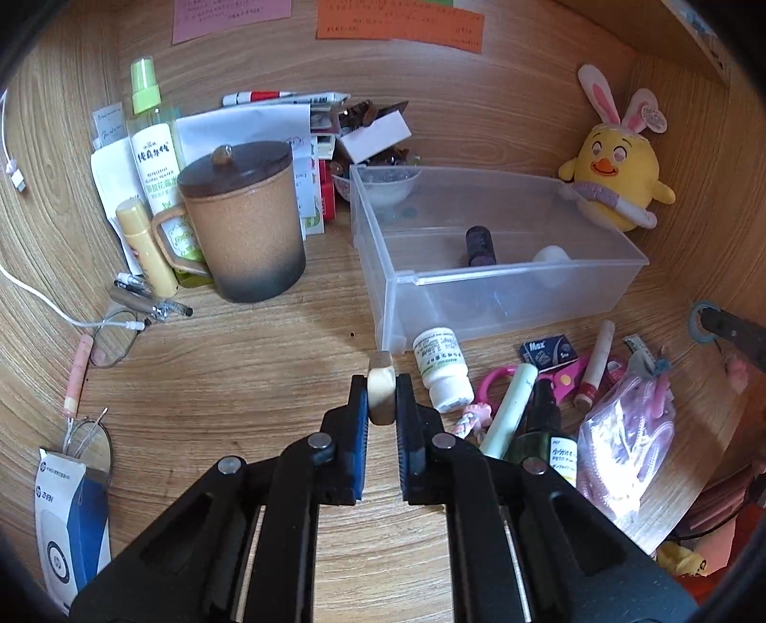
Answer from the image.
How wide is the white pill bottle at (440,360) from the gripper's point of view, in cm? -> Approximately 2.8 cm
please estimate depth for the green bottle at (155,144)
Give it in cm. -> Approximately 14.0 cm
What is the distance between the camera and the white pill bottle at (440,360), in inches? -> Approximately 6.8 in
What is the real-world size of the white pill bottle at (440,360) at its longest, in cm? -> Approximately 5.2 cm
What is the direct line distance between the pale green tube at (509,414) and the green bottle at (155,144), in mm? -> Approximately 301 mm
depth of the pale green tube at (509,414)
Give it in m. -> Approximately 0.153 m
